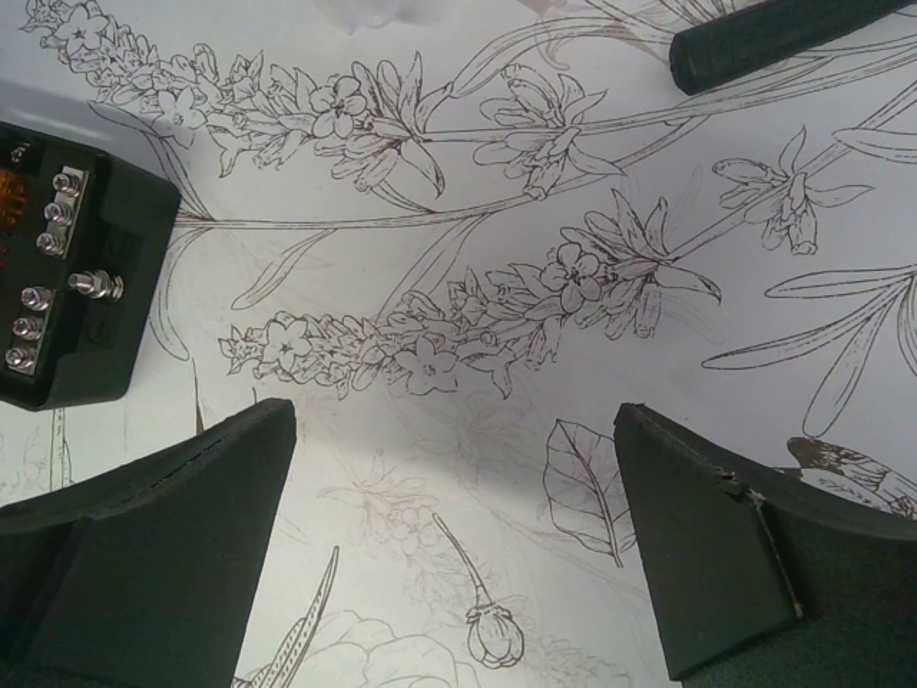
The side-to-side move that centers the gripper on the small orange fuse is 138 millimeters left.
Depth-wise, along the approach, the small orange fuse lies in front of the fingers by 71 millimeters.
